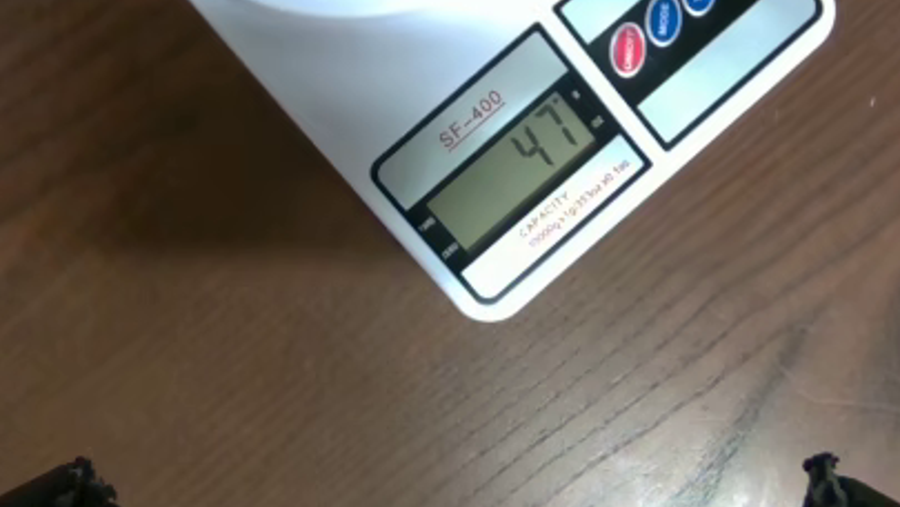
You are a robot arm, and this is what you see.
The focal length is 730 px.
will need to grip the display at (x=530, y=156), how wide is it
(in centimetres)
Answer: 1.9 centimeters
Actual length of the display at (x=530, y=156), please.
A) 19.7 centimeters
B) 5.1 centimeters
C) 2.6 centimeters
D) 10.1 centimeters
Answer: B) 5.1 centimeters
